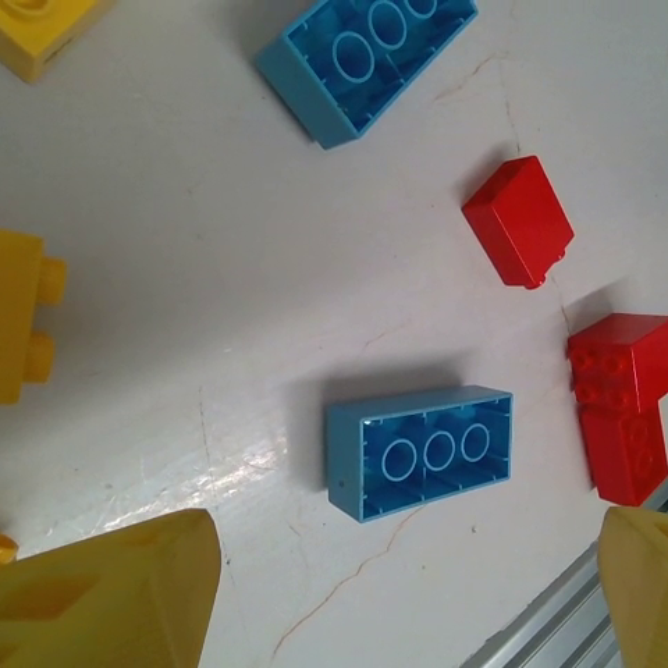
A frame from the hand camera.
Q: An arrow drawn on the photo from the yellow lego seen at 3,277 to the blue lego seen at 405,451 points which way horizontally, right or left?
[a] left [b] right
A: b
Q: Would pushing the red lego seen at 517,219 away from the blue lego seen at 405,451 send it rightward in this image?
[a] yes [b] no
A: a
Q: If I'm facing the camera, should I look to my right or left of the red lego seen at 517,219 to find the yellow lego seen at 3,277?
[a] left [b] right
A: b
Q: In a top-to-bottom list of what's in the photo, would the blue lego seen at 405,451 be placed after the yellow lego seen at 3,277?
[a] yes [b] no
A: a
Q: Using a depth slice that isolates whichever of the blue lego seen at 405,451 and the yellow lego seen at 3,277 is nearer, would the slice exclude the yellow lego seen at 3,277?
[a] yes [b] no
A: b
Q: If the yellow lego seen at 3,277 and the red lego seen at 517,219 were towed in a line straight toward the camera, would the yellow lego seen at 3,277 be in front?
[a] no [b] yes
A: b
